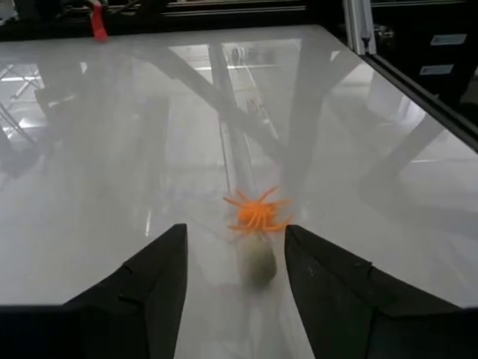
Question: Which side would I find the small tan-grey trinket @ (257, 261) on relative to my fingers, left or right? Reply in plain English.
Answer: Relative to the gripper, the small tan-grey trinket @ (257, 261) is on the right.

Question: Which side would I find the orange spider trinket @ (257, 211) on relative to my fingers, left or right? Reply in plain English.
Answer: Relative to the gripper, the orange spider trinket @ (257, 211) is on the right.

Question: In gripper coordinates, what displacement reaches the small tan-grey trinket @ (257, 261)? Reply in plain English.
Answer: In gripper coordinates, the offset from the fingertips to the small tan-grey trinket @ (257, 261) is 0.011 m right, 0.025 m down and 0.023 m forward.

